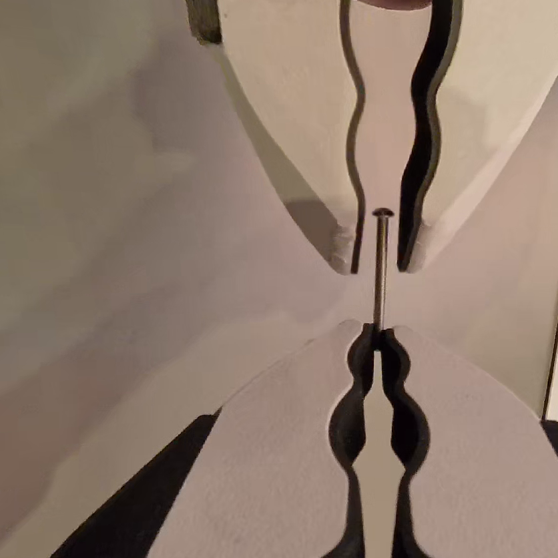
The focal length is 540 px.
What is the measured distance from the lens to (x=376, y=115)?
0.26 meters

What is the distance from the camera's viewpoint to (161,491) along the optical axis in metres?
0.08

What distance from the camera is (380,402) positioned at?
254mm

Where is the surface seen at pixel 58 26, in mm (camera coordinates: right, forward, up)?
(-74, 228, 86)

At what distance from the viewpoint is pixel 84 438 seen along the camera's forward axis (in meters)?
0.22

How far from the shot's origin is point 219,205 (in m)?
0.24

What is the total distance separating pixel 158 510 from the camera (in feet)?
0.26

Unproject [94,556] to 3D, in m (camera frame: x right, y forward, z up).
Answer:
(-0.024, 0.072, -0.037)

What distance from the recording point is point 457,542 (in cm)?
6.5

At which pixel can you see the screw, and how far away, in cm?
(382, 269), 13.6 cm

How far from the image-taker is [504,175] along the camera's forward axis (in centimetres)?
28.4
